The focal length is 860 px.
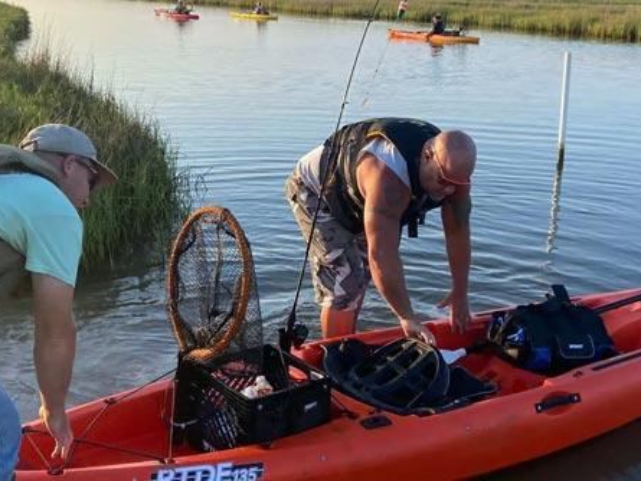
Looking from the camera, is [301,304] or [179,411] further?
[301,304]

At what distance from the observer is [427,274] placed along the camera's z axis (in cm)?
816

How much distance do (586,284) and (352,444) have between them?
4476 mm

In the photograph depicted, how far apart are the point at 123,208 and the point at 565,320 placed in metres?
4.45

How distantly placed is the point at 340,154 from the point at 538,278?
12.0ft

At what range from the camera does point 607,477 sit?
16.5 ft

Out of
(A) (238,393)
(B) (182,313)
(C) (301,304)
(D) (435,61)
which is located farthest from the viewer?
(D) (435,61)

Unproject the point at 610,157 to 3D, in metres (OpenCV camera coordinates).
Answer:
(4.32, -1.24, 12.88)

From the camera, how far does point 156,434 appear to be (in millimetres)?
4632

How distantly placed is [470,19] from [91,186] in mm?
37644

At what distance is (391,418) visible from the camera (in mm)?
4508

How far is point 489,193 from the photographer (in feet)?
35.7

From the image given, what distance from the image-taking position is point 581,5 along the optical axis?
45.4 m

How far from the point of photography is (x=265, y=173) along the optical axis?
11610mm

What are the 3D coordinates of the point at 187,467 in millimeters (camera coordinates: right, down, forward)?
(-611, 1045, 3953)

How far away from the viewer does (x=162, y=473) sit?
3903mm

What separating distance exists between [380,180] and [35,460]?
2.26m

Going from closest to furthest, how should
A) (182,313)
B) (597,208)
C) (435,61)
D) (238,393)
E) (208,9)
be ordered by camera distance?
(238,393)
(182,313)
(597,208)
(435,61)
(208,9)

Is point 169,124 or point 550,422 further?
point 169,124

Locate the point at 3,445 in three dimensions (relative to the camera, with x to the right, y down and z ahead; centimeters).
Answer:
(-116, 75, 312)

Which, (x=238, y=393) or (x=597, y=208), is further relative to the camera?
(x=597, y=208)

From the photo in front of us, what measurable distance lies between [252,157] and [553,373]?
25.2ft

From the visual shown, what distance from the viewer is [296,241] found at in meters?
8.94
